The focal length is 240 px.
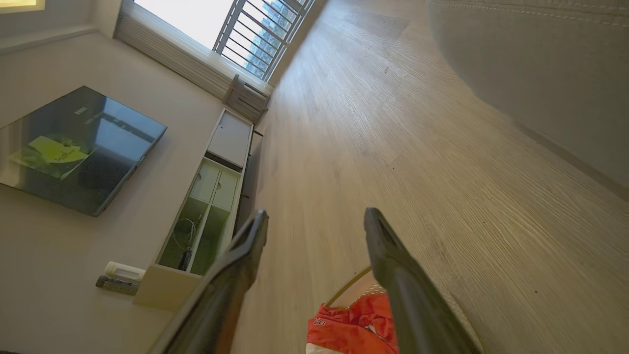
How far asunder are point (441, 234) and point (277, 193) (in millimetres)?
1176

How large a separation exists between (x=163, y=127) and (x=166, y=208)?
0.934 meters

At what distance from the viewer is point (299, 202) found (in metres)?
1.277

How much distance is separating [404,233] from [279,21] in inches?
152.37

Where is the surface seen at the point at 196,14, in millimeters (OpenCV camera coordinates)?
(-1726, -2389, 3522)

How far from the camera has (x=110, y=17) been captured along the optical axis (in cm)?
310.2

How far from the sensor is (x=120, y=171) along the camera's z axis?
1694 millimetres

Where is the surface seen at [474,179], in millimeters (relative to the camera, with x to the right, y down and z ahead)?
(360, 6, 542)

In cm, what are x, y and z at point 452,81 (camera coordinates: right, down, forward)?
(41.5, -28.4, 72.3)

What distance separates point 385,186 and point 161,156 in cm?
206.8

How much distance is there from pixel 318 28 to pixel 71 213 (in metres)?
2.842

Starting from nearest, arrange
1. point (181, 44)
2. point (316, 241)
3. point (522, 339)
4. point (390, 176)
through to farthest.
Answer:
point (522, 339) < point (390, 176) < point (316, 241) < point (181, 44)

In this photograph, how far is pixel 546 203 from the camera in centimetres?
41.4

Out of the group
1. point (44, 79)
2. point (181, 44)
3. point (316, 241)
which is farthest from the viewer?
point (181, 44)

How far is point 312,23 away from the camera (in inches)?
130.36

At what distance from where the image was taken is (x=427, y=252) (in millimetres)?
564

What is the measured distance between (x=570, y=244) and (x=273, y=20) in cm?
410.7

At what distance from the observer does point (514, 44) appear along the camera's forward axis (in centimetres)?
23.1

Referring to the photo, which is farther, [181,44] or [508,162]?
[181,44]

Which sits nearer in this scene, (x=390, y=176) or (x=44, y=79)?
(x=390, y=176)

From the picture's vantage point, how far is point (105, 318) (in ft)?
3.571

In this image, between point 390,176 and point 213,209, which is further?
point 213,209

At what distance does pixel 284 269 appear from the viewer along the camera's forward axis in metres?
1.107
